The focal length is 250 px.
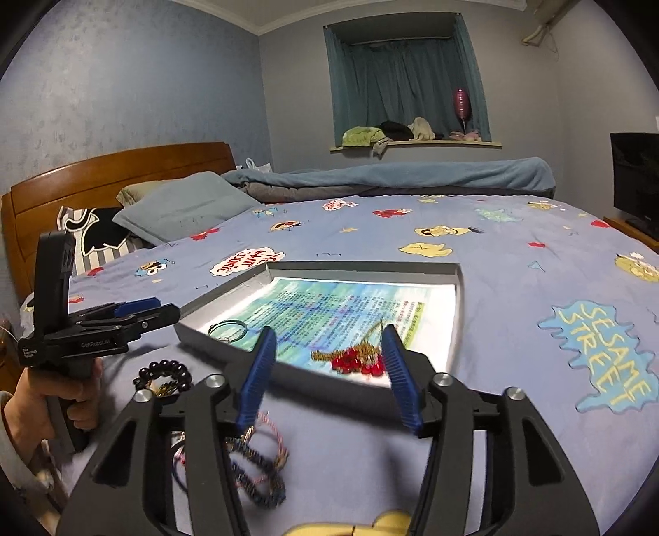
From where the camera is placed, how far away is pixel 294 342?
24.1 cm

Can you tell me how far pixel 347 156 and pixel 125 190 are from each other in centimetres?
189.0

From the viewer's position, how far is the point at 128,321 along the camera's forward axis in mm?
154

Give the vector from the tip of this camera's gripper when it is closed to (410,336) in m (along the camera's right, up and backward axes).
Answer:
(0.075, -0.023, -0.087)

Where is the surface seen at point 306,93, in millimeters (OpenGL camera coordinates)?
(-193, 1743, -2053)

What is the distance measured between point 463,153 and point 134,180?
96.94 inches

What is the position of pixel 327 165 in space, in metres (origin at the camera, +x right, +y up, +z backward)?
(0.010, 1.022, -2.324)

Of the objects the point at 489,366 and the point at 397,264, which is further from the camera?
the point at 397,264

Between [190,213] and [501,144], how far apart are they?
2.376 meters

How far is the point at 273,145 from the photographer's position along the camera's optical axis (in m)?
2.397

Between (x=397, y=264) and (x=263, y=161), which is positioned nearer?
(x=397, y=264)

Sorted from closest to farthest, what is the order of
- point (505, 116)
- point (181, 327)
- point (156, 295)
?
point (181, 327), point (156, 295), point (505, 116)

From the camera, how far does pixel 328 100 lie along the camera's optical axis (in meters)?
2.029

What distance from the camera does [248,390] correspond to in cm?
6.9

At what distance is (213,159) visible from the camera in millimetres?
1597

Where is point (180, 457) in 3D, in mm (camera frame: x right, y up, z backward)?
(-102, -130, -118)

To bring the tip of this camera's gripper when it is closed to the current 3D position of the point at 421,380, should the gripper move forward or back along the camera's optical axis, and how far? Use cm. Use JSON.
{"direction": "back", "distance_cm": 5.4}

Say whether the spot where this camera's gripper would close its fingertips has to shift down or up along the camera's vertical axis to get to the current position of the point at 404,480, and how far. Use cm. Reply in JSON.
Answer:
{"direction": "down", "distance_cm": 7.7}

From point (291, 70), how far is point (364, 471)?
2.864m

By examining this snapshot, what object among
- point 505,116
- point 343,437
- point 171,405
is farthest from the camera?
point 505,116

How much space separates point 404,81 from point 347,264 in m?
2.895

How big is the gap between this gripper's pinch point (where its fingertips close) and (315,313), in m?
0.160

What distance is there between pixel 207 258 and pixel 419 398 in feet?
2.022

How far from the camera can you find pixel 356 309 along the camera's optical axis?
0.903 feet

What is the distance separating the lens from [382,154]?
209.7cm

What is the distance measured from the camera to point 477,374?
15.4 centimetres

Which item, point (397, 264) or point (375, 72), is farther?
point (375, 72)
